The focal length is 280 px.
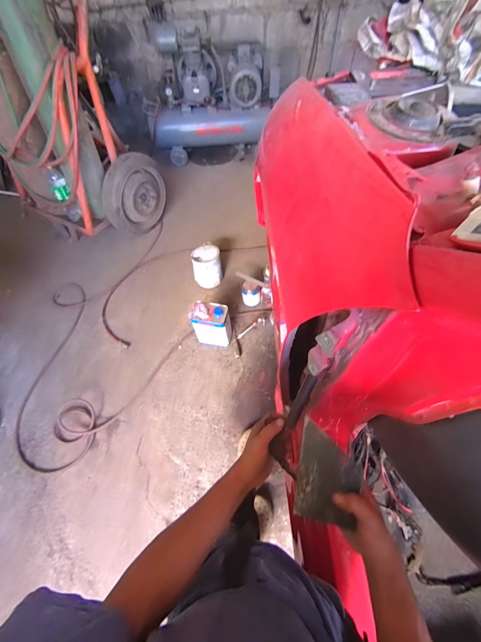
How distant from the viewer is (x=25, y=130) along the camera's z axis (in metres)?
1.47

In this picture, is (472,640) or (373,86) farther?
(373,86)

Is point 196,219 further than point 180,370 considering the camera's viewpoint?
Yes

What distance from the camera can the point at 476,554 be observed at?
29.9cm

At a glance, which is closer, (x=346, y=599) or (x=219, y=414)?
(x=346, y=599)

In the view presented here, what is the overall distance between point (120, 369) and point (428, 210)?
5.159 ft

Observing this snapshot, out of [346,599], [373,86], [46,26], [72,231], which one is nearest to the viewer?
[346,599]

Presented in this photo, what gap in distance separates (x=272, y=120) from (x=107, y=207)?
1.37m

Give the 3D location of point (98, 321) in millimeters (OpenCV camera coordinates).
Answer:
(-887, 1, 1743)

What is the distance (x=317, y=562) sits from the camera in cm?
63.5

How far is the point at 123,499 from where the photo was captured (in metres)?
1.25

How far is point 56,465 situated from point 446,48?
85.57 inches

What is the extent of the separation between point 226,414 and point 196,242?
4.167ft

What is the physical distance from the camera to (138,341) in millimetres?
1651

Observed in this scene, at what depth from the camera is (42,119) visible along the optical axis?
4.836ft

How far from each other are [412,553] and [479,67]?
4.069 ft

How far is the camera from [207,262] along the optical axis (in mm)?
1680

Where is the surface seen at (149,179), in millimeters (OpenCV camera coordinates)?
(-631, -983, 1938)

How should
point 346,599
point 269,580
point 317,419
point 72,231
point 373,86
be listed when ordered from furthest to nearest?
point 72,231
point 373,86
point 317,419
point 346,599
point 269,580

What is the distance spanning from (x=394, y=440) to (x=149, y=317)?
1.54m

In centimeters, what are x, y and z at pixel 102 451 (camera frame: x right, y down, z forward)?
(-67.0, 63.4, 135.0)

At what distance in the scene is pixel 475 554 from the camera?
300mm

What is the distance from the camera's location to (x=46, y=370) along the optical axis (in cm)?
158.6
